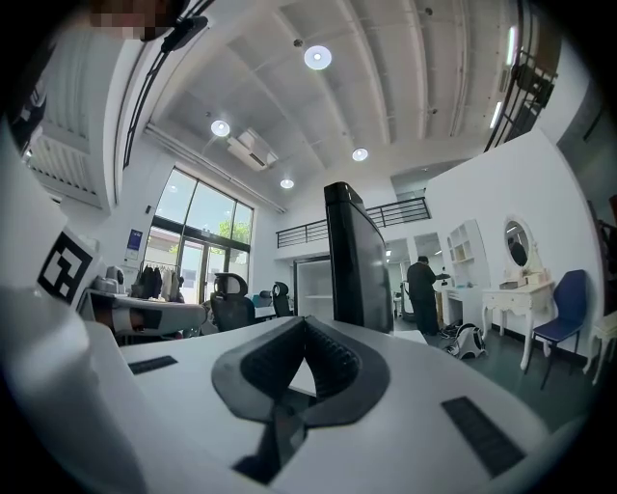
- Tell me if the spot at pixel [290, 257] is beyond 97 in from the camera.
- yep
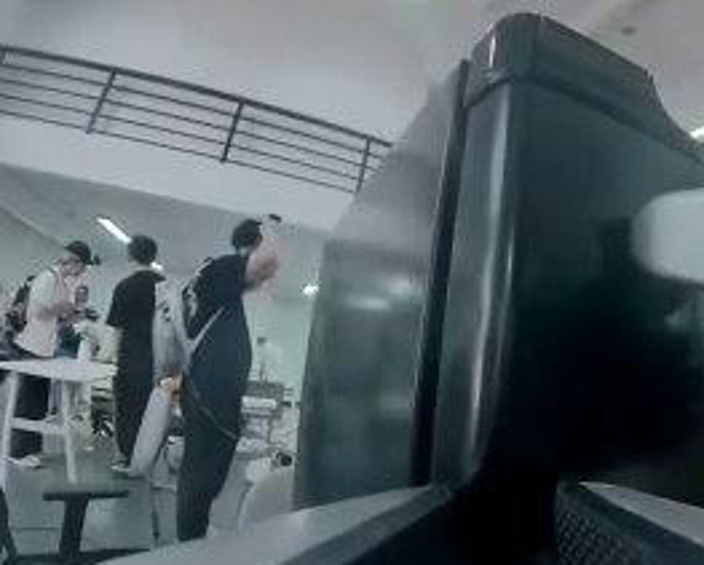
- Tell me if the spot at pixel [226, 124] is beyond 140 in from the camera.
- yep
